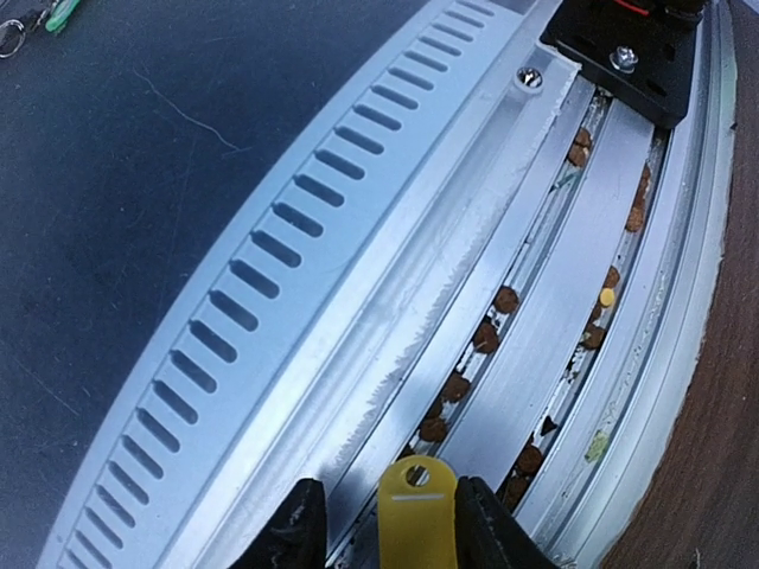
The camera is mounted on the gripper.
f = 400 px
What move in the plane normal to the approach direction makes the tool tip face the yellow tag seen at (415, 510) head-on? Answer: right: 6 millimetres, down: 2 millimetres
